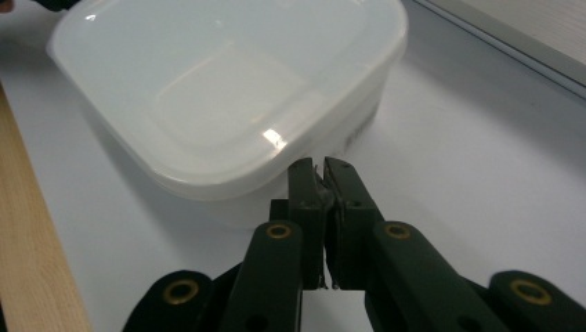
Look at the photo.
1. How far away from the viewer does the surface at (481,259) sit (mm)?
That's 132 mm.
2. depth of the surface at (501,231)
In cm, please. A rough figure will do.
14 cm.
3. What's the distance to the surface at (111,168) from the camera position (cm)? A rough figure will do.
About 17 cm from the camera.
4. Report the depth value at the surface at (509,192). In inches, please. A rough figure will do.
The surface at (509,192) sits about 6 in away.
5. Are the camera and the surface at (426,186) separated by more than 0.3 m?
No
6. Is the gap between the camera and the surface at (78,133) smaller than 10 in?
Yes
